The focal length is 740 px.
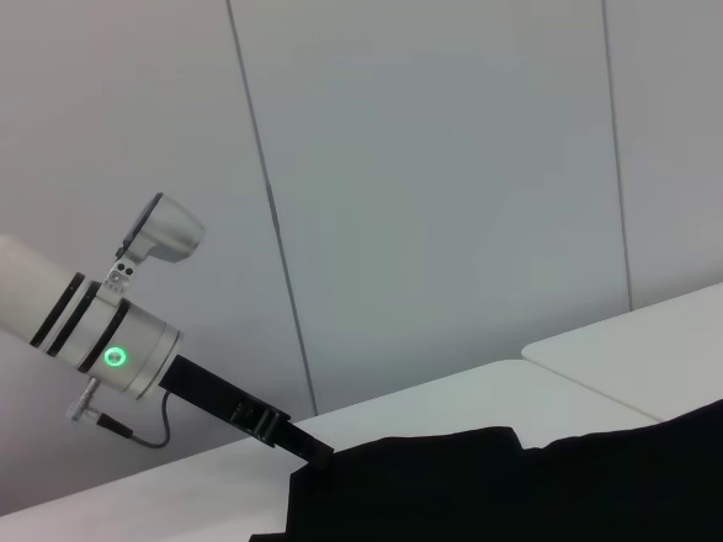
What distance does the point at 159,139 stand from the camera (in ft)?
2.326

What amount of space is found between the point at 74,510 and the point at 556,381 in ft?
1.426

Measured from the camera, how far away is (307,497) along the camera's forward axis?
549 mm

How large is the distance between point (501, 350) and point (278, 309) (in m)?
0.263

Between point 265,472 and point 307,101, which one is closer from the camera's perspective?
point 265,472

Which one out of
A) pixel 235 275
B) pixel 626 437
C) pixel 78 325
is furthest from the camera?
pixel 235 275

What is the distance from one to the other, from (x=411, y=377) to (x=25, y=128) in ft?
1.500

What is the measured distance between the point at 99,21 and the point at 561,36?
45.8cm

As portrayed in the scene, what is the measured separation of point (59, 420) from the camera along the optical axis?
0.732 meters

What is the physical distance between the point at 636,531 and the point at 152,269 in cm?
49.4

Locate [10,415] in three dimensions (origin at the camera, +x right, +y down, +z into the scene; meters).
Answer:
(-0.331, 0.137, 0.719)

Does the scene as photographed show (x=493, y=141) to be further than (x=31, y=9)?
Yes

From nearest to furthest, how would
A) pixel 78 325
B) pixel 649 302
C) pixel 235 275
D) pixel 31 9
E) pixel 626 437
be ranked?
pixel 78 325
pixel 626 437
pixel 31 9
pixel 235 275
pixel 649 302

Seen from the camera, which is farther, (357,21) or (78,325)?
(357,21)

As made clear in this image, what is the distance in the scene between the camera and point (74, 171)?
69.7 cm

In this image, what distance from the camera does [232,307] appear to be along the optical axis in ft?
2.503

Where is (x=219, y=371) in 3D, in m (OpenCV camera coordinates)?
(-0.145, 0.103, 0.772)

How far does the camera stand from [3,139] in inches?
26.58

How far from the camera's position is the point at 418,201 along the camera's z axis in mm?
788

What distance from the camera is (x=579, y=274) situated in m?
0.857

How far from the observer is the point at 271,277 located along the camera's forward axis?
2.516 ft

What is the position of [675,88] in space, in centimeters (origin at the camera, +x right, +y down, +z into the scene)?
(35.2, -20.5, 83.8)

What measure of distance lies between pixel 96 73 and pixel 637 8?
1.829 ft
